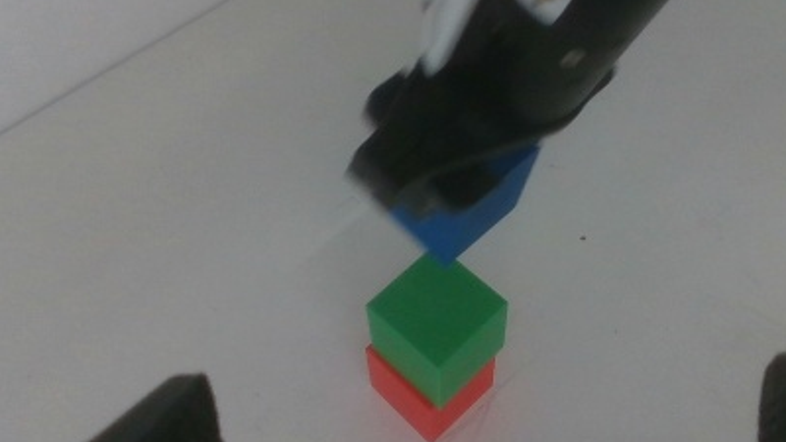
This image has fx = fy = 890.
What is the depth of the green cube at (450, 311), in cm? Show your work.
True size ≈ 6.2 cm
Edge pixels: (395, 366), (480, 282)
Size in the image = √((480 - 395)² + (366 - 282)²) = 120 px
Distance = focal length · true size / size in the image = 890 · 6.2 / 120 = 46.0 cm
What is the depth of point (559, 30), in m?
0.253
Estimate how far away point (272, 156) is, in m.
0.649
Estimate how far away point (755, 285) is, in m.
0.572
